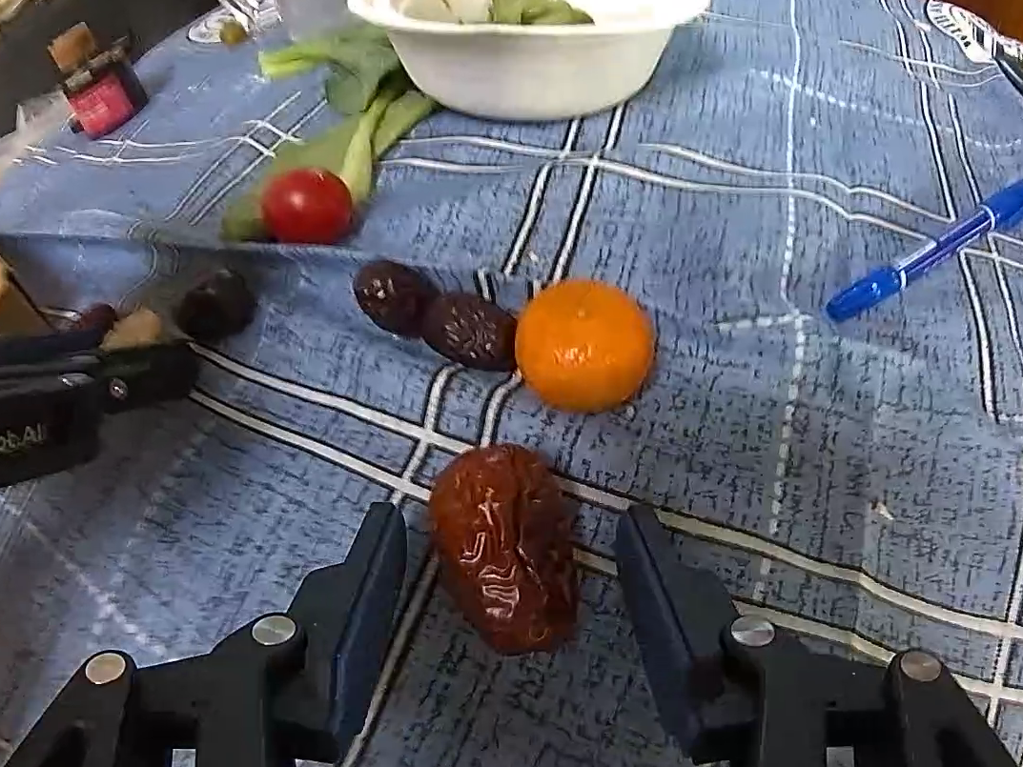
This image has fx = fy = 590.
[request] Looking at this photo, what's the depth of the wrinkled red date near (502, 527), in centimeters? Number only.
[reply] 11.3
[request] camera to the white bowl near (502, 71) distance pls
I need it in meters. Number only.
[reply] 0.194
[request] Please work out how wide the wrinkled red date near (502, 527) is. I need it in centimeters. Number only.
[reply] 2.7
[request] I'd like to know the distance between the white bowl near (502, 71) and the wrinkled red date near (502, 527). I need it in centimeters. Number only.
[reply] 16.1
